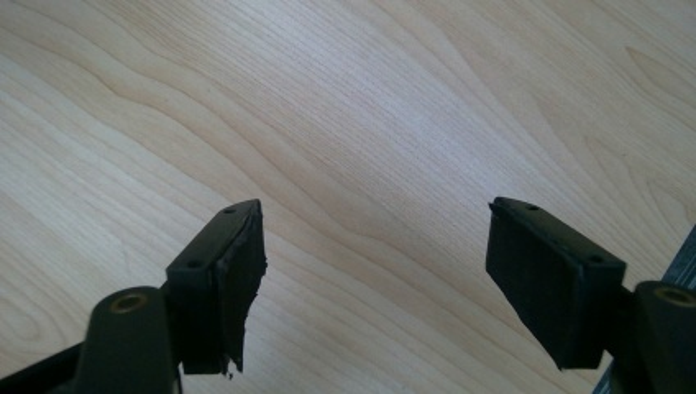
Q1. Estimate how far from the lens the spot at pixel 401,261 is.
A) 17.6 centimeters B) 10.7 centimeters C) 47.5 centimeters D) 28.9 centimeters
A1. A

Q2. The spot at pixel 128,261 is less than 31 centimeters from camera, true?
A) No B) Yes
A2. B

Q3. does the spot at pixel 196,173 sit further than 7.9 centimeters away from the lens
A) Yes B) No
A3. A

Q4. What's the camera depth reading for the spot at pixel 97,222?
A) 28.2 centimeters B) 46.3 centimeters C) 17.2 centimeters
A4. C

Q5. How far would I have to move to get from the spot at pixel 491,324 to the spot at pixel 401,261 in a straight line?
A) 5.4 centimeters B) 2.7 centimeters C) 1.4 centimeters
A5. A

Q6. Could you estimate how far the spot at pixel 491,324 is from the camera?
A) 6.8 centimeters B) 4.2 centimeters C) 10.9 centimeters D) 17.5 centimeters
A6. D

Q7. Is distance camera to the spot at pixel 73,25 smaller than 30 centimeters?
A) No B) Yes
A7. B

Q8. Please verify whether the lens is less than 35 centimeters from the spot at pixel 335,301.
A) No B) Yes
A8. B

